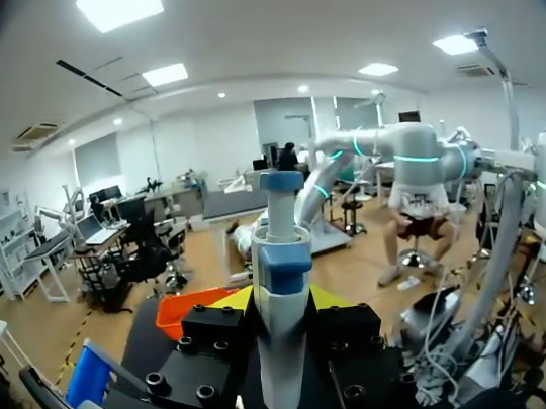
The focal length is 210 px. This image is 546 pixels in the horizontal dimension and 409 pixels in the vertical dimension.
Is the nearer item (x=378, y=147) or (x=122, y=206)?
(x=378, y=147)

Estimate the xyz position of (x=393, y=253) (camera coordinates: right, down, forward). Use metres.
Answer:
(1.079, 0.443, 1.673)

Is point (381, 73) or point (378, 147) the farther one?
point (381, 73)

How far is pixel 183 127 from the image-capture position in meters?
4.630

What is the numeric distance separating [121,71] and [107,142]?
342.9cm

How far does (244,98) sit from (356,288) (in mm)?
4602

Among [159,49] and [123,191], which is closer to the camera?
[159,49]

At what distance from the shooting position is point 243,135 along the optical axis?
5077 mm

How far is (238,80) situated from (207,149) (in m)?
2.044

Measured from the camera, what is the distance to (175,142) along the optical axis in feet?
15.300

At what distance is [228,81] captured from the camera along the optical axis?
328.3cm

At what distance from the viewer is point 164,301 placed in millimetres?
631

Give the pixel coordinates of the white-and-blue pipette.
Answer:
(279, 259)

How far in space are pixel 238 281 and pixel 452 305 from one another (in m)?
1.951

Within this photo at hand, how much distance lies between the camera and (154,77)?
7.450 feet

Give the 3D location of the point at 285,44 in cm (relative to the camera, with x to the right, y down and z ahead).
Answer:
(14.7, -210.9, 225.7)

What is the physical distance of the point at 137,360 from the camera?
0.438 meters

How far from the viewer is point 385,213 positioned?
327.9cm
